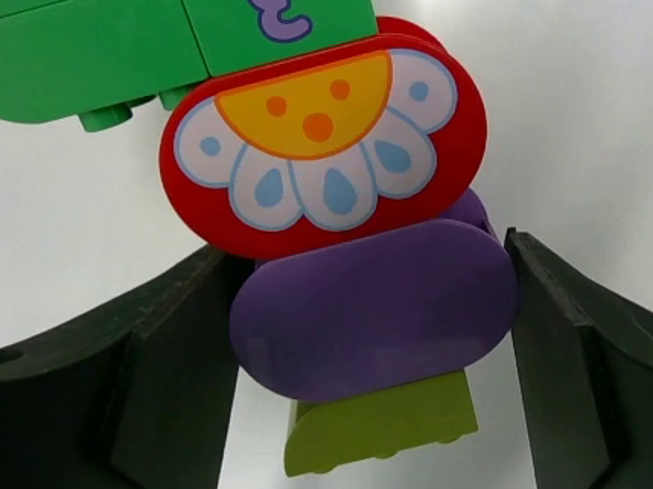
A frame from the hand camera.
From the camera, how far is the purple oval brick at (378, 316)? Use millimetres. 116 mm
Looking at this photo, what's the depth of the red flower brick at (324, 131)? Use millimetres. 104 mm
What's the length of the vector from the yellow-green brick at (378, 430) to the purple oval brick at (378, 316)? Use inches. 1.1 in
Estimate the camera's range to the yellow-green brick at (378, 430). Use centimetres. 12.6 cm
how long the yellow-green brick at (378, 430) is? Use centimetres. 4.1 cm
